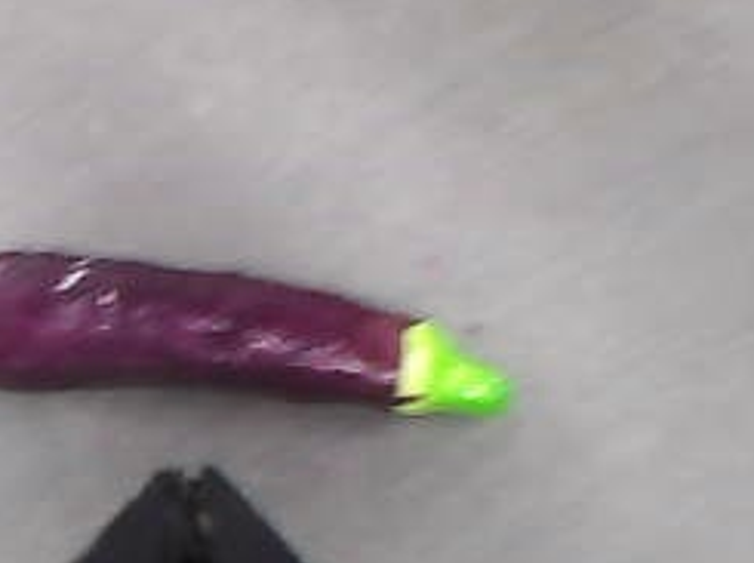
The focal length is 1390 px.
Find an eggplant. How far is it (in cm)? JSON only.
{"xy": [23, 321], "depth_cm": 39.3}
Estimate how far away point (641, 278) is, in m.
0.40
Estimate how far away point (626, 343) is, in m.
0.39
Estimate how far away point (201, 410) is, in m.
0.41
